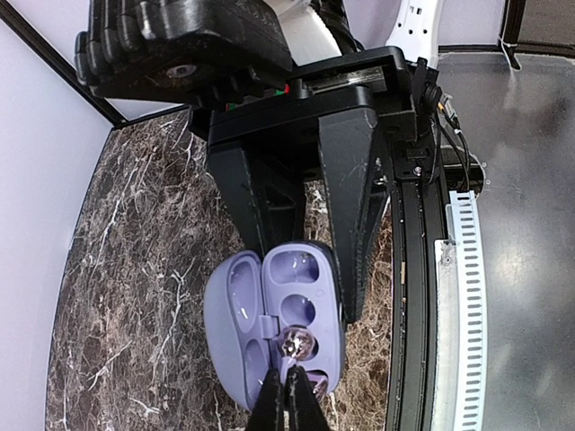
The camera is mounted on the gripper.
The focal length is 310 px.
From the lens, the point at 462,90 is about 45.3 cm away.
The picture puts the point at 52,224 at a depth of 61.5 cm.
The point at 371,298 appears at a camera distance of 38.0 cm.
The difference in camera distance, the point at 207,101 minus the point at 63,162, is -56.4 cm.
